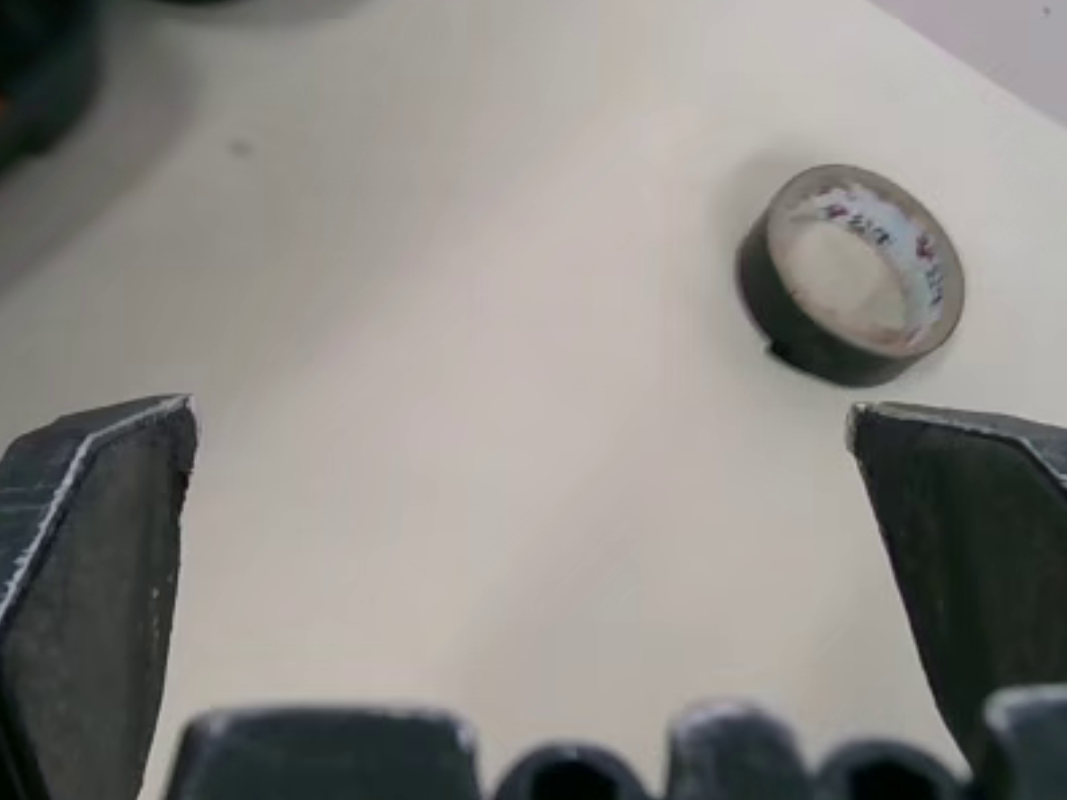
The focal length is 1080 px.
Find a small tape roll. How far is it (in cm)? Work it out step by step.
Location: (850, 270)
Endpoints: (789, 184), (907, 368)
Apparent size = √((907 − 789)² + (368 − 184)²) = 219 px
Real size ≈ 5.3 cm
Distance from the camera = focal length × real size ÷ apparent size = 1080 × 5.3 ÷ 219 = 26.1 cm
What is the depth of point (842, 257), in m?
0.265
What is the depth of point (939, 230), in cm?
27.2
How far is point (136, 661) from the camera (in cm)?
8.1
